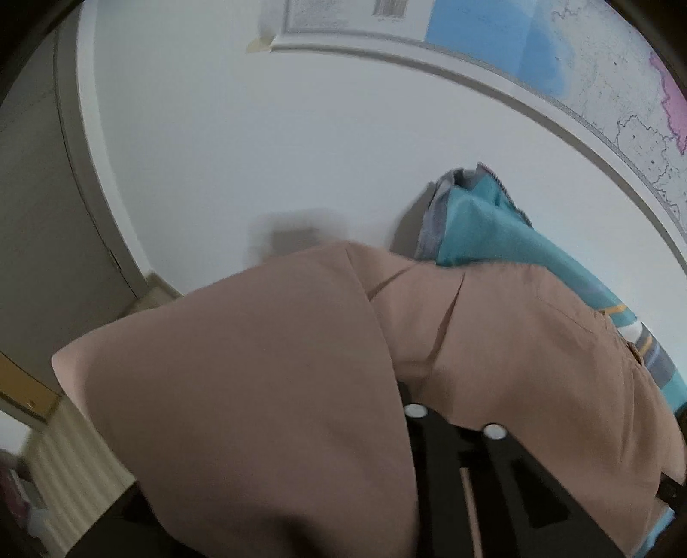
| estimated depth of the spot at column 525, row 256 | 181 mm. |
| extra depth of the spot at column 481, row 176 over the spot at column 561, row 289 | 29 mm. |
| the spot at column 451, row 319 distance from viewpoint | 128 mm. |
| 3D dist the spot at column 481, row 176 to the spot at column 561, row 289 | 107 mm. |
